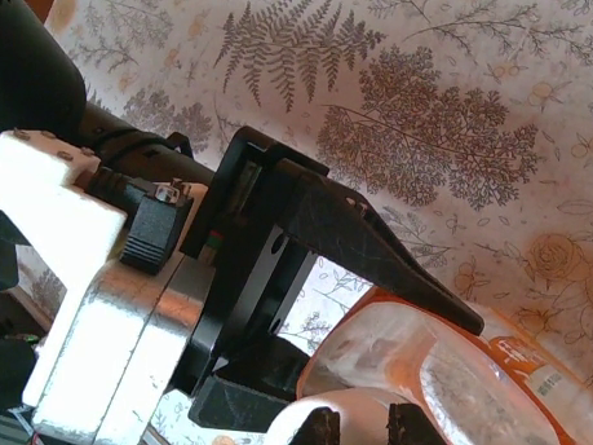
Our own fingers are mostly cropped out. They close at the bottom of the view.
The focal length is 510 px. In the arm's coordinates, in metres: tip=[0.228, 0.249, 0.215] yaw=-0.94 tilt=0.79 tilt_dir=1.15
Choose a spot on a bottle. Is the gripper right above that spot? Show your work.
Bottle: at (516, 417)
Going straight down, the gripper lands at: (369, 428)
Offset right in the image ~ 0.016 m
Offset up in the image ~ -0.004 m
Image right, in the arm's axes = (cos(yaw), sin(yaw)) = (cos(-0.94), sin(-0.94)) = (0.590, -0.808)
Image up, in the arm's axes = (-sin(yaw), cos(yaw)) = (0.808, 0.590)
Move = offset right * image right + offset up * image up = 0.016 * (0.590, -0.808) + (-0.004) * (0.808, 0.590) = (0.006, -0.015) m
Goal = tip + move = (0.228, 0.249) + (0.006, -0.015) = (0.234, 0.234) m
Distance to move = sqrt(0.006**2 + (-0.015)**2) = 0.016 m
Lined up (within 0.02 m)? 0.016 < 0.02, so yes
